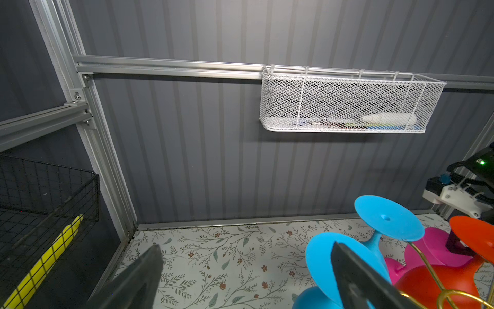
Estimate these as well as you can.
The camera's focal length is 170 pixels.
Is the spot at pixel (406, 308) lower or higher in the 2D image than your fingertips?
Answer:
lower
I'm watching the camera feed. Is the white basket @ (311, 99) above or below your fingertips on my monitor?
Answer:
above
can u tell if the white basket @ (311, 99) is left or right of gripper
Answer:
right
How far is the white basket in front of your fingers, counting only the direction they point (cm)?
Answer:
30.3 cm
